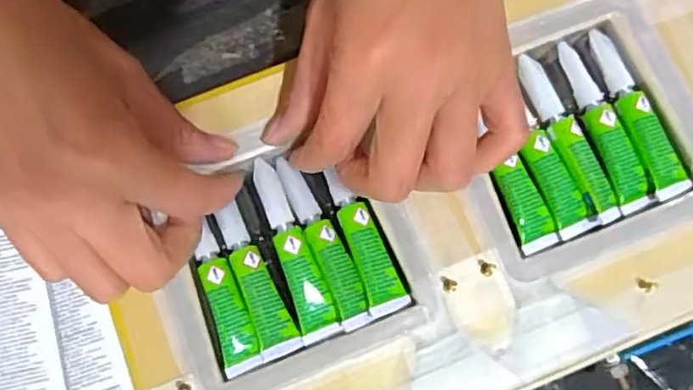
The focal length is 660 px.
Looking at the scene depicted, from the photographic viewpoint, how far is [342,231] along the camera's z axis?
289 mm

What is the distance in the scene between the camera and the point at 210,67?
0.340 m

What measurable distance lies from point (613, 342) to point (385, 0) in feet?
0.554

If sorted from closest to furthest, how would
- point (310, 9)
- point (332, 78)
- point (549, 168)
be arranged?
1. point (332, 78)
2. point (310, 9)
3. point (549, 168)

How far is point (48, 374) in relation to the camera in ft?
0.948

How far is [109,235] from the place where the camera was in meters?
0.233

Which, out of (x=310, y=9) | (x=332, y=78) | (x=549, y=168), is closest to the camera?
(x=332, y=78)

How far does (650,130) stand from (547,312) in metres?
0.094

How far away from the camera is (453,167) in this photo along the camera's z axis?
0.241 meters

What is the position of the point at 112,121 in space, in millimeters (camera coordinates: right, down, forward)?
(-78, -25, 219)

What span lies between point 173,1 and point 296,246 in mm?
157

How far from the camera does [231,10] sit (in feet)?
1.132

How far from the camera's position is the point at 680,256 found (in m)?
0.283

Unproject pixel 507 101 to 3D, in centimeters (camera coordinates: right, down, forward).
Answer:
(6.1, -3.5, 25.3)

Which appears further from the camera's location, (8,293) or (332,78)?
(8,293)

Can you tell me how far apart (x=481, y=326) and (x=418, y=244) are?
43mm

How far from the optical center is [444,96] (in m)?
0.238

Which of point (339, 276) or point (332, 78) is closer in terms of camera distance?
point (332, 78)

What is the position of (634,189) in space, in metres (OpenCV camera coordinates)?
(0.126, -0.002, 0.294)

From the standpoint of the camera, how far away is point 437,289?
279mm

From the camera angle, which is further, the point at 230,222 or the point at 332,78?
the point at 230,222

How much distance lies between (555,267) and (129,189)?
177 mm

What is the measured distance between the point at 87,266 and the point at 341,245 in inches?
4.05
